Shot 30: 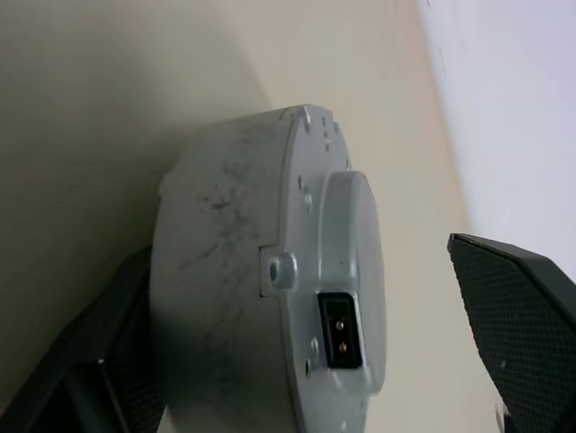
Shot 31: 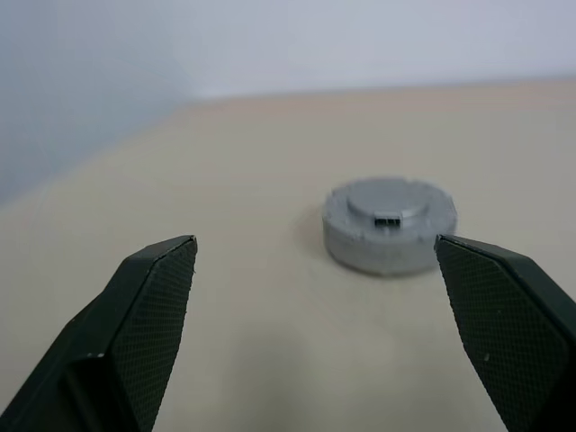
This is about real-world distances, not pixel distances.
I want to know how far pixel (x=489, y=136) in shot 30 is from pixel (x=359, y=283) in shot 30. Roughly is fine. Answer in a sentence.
The estimated distance from pixel (x=359, y=283) in shot 30 to pixel (x=489, y=136) in shot 30 is 17 inches.
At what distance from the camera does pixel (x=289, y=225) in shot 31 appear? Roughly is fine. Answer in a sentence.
The range from the camera to pixel (x=289, y=225) in shot 31 is 10 inches.
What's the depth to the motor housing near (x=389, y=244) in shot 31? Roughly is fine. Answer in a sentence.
From the lens, the motor housing near (x=389, y=244) in shot 31 is about 7 inches away.
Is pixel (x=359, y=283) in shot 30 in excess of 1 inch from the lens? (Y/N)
Y
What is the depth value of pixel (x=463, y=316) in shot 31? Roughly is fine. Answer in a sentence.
The camera depth at pixel (x=463, y=316) in shot 31 is 3 inches.
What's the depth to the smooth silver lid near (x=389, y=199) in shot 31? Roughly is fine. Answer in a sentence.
The picture puts the smooth silver lid near (x=389, y=199) in shot 31 at a depth of 8 inches.
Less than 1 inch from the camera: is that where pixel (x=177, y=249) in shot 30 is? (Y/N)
N
